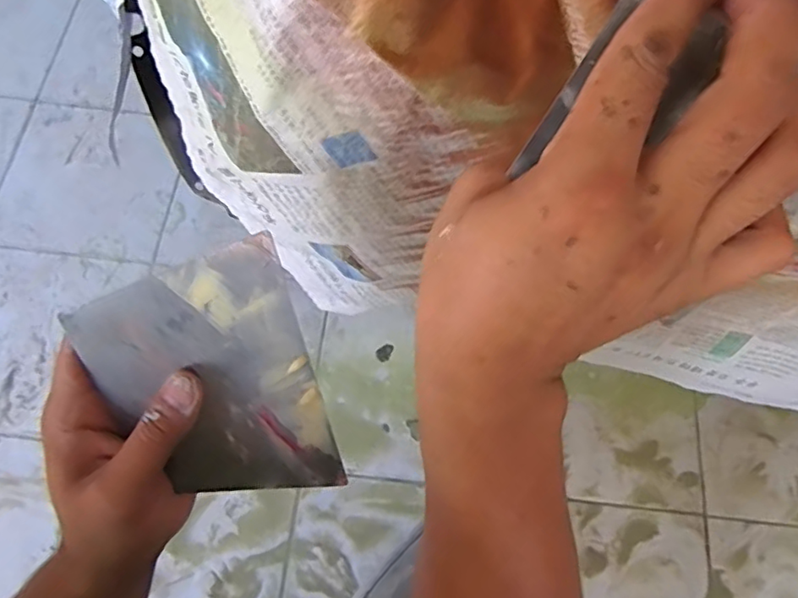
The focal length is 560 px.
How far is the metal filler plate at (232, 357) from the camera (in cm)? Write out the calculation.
Opposite edges: (232, 243), (321, 486)
Real size ≈ 12.3 cm
Size in the image = √((321 - 232)² + (486 - 243)²) = 259 px
Distance = focal length × real size / size in the image = 560 × 12.3 / 259 = 26.6 cm
